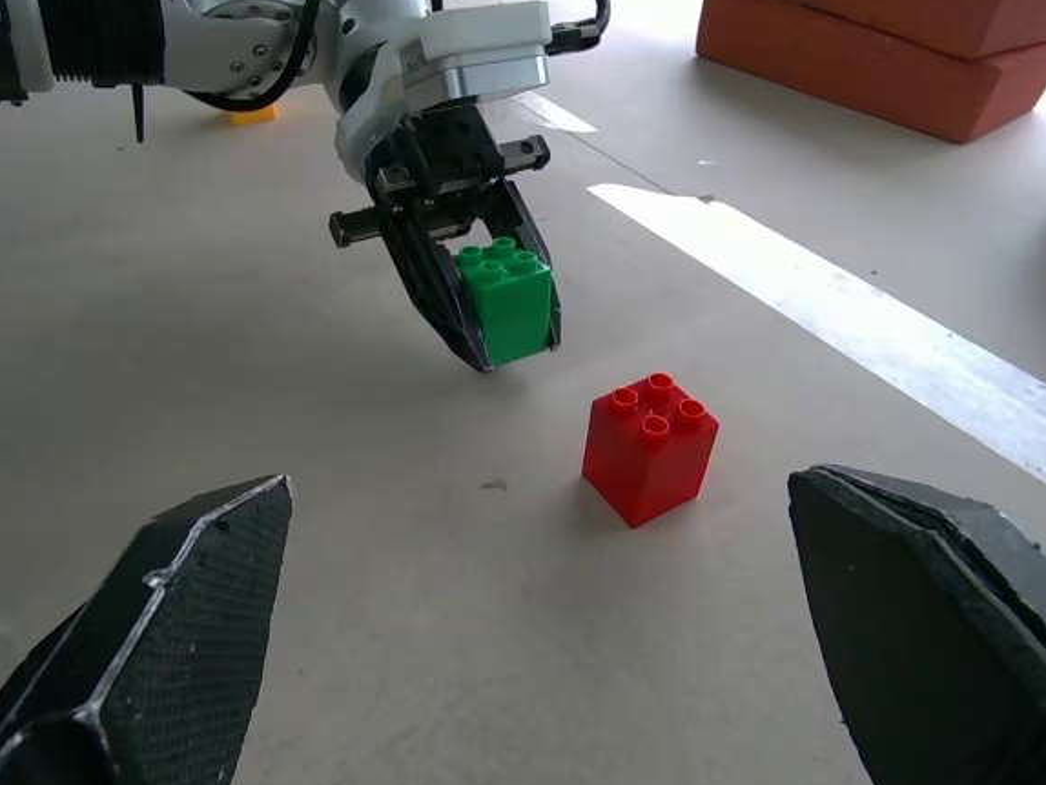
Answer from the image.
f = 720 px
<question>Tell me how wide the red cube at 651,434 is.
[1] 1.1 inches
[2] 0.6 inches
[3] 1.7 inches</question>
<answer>3</answer>
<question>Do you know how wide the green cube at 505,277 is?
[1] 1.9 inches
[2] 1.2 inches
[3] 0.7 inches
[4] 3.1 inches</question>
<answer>2</answer>
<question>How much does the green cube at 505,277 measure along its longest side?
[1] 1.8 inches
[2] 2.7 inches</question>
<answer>1</answer>
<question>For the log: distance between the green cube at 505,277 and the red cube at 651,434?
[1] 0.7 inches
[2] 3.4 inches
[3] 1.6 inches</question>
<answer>2</answer>
